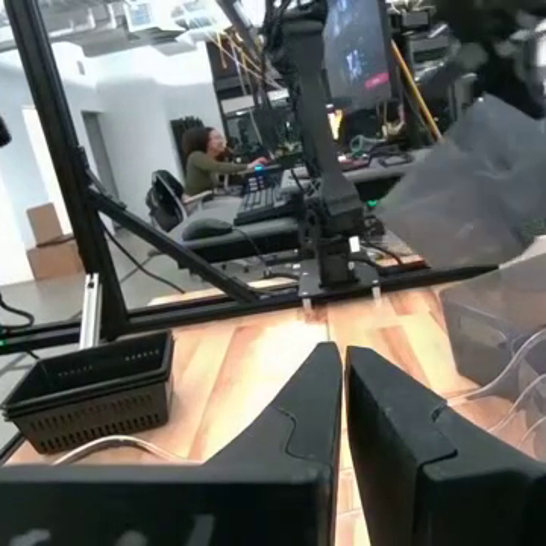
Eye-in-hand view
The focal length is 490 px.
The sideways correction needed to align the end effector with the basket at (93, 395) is 21.3 centimeters left.
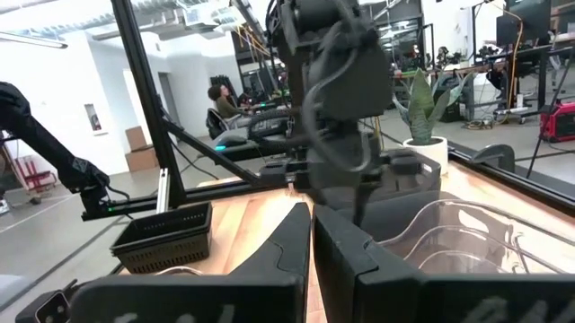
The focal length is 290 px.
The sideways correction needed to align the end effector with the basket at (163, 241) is 21.3 centimeters left.
